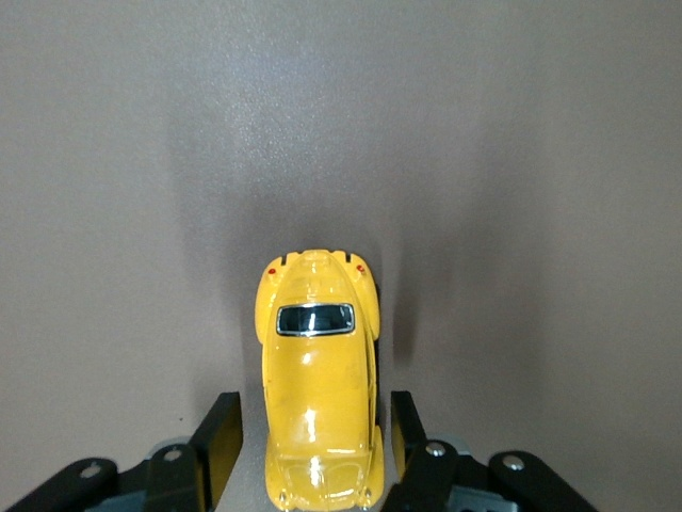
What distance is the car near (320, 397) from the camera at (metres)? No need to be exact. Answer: 0.15 metres.
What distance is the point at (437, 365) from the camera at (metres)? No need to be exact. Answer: 0.18 metres.
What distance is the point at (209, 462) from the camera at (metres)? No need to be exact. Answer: 0.12 metres.
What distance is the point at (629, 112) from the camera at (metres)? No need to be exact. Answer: 0.17 metres.
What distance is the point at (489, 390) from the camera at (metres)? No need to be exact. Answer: 0.18 metres.
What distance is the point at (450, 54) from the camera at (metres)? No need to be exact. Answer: 0.16 metres.
